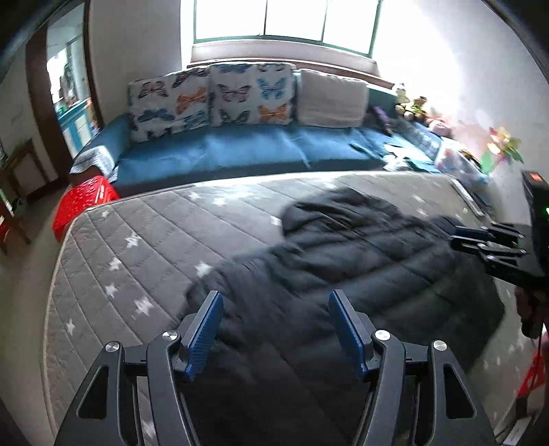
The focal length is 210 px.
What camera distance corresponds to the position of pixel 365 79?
5.300 feet

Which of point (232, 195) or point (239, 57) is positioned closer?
point (232, 195)

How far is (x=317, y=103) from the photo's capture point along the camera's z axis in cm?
137.3

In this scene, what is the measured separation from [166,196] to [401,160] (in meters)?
1.51

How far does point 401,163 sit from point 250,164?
1034 mm

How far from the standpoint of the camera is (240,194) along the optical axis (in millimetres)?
416

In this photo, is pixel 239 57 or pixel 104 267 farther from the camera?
pixel 239 57

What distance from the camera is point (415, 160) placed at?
1.30 m

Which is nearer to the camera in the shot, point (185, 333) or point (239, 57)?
point (185, 333)

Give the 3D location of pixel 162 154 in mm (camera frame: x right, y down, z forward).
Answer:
(-686, -511, 1103)

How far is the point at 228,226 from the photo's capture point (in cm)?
36.3

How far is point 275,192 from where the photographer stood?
1.391 ft

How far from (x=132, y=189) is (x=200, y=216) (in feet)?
2.73

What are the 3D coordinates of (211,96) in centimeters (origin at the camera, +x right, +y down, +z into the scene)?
(-43.8, -98.9, 120.7)

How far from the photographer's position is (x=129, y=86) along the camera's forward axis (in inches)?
37.50

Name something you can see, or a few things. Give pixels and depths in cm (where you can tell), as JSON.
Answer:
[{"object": "black puffer jacket", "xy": [360, 260]}, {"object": "grey star-quilted mattress", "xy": [137, 240], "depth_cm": 32.9}]

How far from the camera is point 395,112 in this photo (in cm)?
160.7

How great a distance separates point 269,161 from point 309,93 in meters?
0.79
